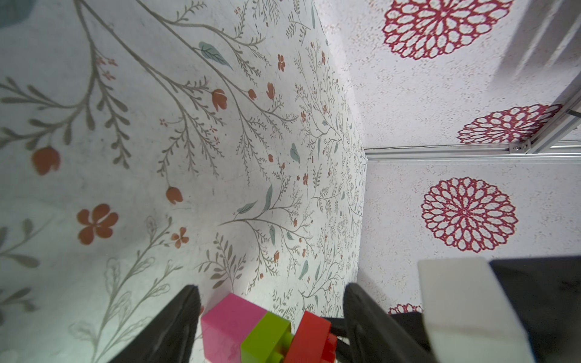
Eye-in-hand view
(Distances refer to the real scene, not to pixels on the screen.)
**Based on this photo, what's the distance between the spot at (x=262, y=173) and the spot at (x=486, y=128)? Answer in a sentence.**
It comes to 670 mm.

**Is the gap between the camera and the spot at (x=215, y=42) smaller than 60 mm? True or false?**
false

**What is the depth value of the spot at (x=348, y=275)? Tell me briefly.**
Estimated at 540 mm.

